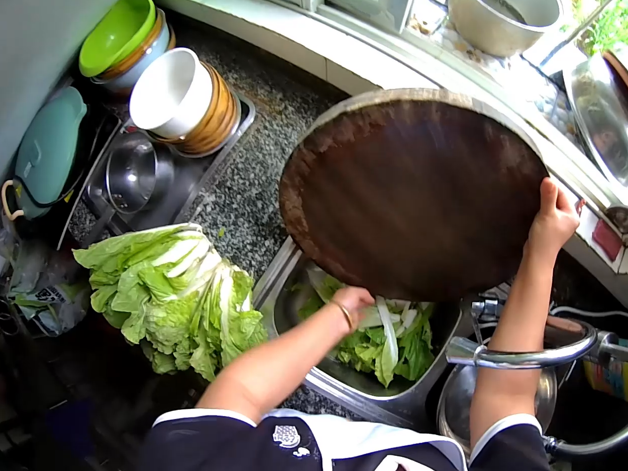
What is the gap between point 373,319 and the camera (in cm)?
60.2

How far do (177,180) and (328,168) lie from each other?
387 millimetres

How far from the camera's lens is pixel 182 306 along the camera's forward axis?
47.0cm

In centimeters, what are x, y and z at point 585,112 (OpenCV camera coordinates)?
(48.5, -22.6, 37.1)

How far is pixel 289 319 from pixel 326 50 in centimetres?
55.8

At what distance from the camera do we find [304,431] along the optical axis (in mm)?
247

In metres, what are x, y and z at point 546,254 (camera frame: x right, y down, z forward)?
(0.287, 0.027, 0.309)

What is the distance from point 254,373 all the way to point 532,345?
0.36m

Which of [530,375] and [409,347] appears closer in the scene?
[530,375]

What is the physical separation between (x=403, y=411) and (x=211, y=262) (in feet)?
1.49

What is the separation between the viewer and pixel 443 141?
31.1 centimetres

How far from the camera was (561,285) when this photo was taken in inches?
20.64

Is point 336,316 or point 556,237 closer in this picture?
point 556,237

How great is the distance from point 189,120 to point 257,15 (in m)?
0.23

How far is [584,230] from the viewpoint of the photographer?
1.322 feet

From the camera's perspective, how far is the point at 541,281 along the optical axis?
0.32 metres

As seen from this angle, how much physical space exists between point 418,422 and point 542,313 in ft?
1.19

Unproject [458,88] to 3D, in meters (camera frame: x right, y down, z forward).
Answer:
(0.233, -0.247, 0.437)

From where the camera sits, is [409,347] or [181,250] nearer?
[181,250]

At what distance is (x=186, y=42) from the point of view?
2.060 ft

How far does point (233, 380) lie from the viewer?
351 millimetres
